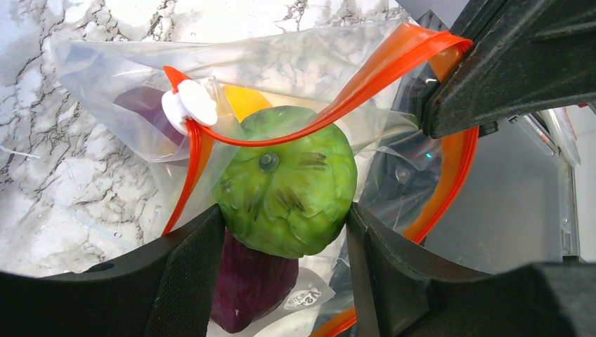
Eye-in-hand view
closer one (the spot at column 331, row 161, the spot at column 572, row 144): The spot at column 331, row 161
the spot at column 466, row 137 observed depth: 11.6 cm
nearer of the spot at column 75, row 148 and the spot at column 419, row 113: The spot at column 419, row 113
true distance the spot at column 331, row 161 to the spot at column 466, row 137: 5.3 cm
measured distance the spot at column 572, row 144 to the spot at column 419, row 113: 98.7 cm
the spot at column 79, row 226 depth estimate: 23.7 cm
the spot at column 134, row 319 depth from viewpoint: 6.5 cm
